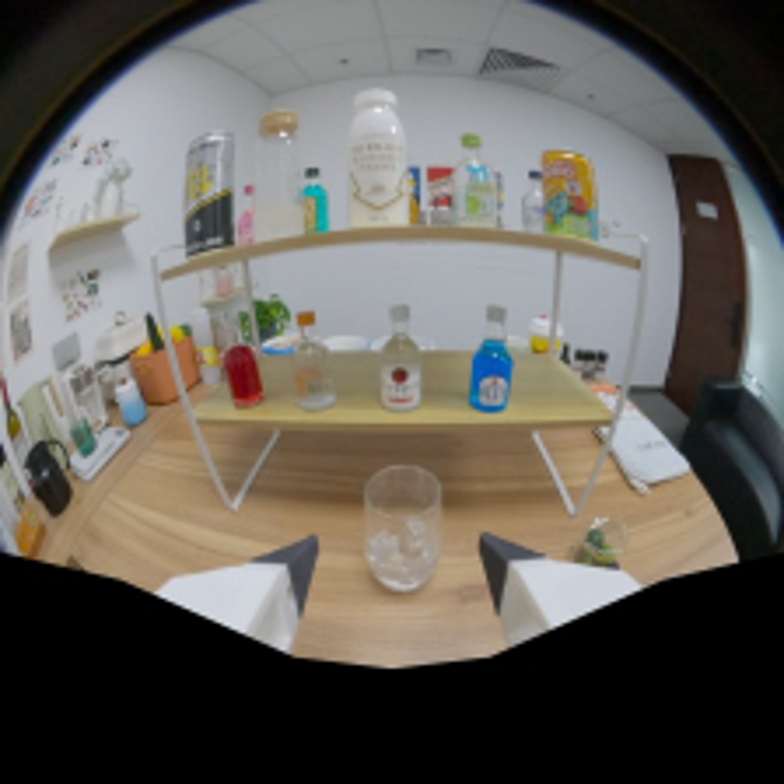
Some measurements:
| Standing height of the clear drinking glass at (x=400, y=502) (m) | 0.135 |
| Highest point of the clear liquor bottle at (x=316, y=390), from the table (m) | 0.228 |
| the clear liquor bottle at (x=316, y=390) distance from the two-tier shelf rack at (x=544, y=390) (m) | 0.254 |
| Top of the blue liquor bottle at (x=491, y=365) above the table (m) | 0.249 |
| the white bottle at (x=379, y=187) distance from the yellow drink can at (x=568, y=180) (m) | 0.166 |
